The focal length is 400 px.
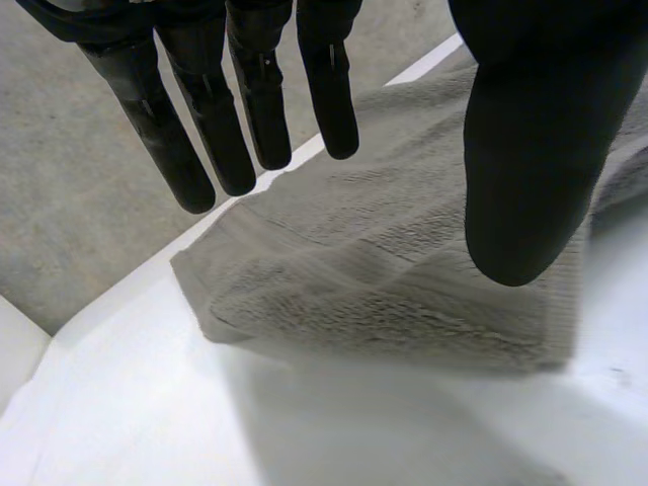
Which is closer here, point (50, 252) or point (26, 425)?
point (26, 425)

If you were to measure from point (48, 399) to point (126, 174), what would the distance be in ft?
1.060

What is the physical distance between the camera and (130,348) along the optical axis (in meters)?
0.327

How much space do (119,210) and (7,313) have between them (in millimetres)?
186

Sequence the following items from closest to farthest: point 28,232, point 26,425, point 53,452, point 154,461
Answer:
1. point 154,461
2. point 53,452
3. point 26,425
4. point 28,232

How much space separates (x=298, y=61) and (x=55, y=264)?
1.520ft

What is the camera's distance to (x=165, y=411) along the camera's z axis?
221 millimetres

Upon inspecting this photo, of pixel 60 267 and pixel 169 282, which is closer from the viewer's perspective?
pixel 169 282

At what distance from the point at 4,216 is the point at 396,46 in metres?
0.645

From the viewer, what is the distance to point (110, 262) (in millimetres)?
572

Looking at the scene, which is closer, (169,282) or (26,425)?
(26,425)

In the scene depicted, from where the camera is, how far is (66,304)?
55.9 cm

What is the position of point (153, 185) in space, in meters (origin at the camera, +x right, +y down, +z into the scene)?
(-0.249, -0.088, 0.574)

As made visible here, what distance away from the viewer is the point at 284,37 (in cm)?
60.5

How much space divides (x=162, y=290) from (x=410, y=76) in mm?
493

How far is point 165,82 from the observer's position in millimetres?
551

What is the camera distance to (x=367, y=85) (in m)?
0.676

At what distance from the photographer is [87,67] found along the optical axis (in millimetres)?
513

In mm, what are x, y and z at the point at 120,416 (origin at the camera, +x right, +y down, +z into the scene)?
(-126, 105, 244)

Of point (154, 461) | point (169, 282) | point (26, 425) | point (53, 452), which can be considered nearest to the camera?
point (154, 461)

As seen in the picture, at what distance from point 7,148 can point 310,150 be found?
15.40 inches

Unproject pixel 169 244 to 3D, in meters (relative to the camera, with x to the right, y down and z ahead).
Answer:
(-0.233, -0.003, 0.595)

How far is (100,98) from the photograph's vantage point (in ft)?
1.725
